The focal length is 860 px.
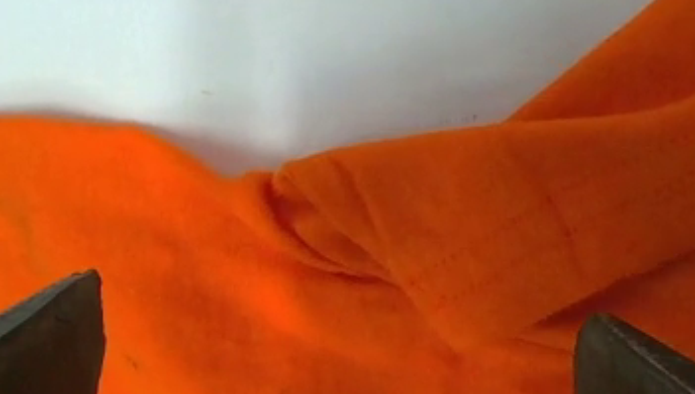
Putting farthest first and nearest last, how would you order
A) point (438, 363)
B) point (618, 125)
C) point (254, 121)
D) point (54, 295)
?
point (254, 121) → point (438, 363) → point (618, 125) → point (54, 295)

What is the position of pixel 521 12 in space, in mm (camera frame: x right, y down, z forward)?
(34, -36, 171)

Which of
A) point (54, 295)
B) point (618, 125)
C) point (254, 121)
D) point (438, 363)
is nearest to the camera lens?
point (54, 295)

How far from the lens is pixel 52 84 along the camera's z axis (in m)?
0.241

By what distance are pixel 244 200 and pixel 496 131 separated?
0.228 ft

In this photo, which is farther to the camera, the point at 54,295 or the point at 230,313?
the point at 230,313

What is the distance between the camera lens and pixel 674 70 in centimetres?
15.5

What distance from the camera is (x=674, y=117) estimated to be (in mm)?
153

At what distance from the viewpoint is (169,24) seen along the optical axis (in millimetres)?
217

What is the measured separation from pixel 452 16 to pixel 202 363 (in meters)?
0.109

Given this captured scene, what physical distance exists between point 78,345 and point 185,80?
9.7 centimetres

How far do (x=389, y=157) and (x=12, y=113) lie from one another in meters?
0.130

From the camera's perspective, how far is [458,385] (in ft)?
0.607

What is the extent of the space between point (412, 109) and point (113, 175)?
0.091 m

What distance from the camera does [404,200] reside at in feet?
0.582

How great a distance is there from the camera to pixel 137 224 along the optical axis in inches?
9.02

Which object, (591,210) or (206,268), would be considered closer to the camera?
(591,210)

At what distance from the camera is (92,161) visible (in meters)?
0.235

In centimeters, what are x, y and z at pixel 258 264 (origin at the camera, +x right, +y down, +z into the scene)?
(-2.2, 1.7, 21.0)

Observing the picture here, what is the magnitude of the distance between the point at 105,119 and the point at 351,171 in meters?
0.084

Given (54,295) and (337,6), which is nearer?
(54,295)

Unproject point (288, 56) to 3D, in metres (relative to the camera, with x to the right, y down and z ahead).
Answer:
(-0.014, -0.032, 0.200)

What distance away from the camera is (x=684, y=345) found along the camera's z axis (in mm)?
161
